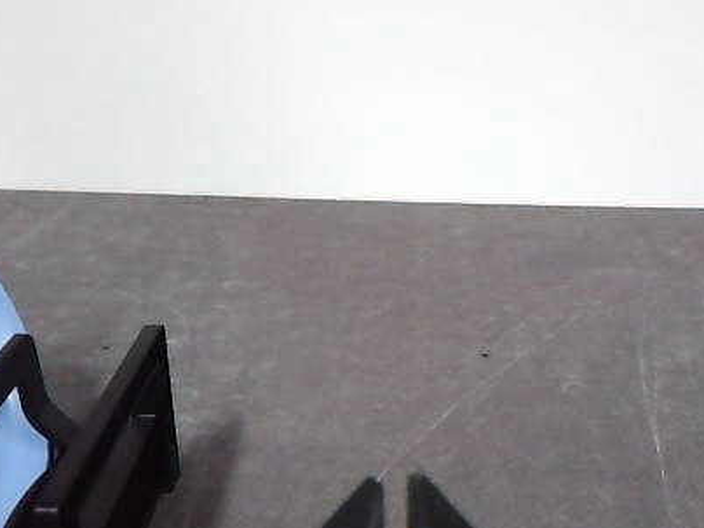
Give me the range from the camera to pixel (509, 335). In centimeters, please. 48.9 cm
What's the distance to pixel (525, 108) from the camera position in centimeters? 69.9 cm
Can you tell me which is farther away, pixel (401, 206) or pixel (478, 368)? Pixel (401, 206)
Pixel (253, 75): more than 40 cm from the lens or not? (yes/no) Yes
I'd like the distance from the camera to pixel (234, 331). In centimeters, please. 49.0 cm
